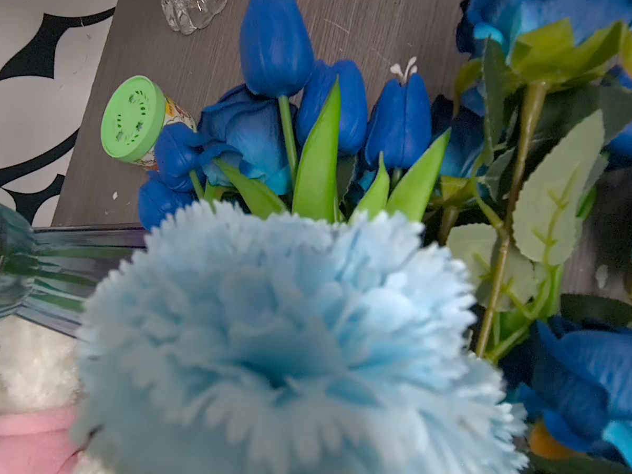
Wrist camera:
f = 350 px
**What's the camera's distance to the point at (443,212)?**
0.173 metres

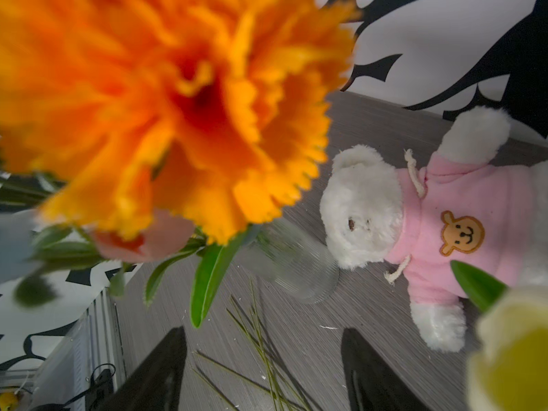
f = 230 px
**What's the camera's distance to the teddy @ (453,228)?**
0.212 metres

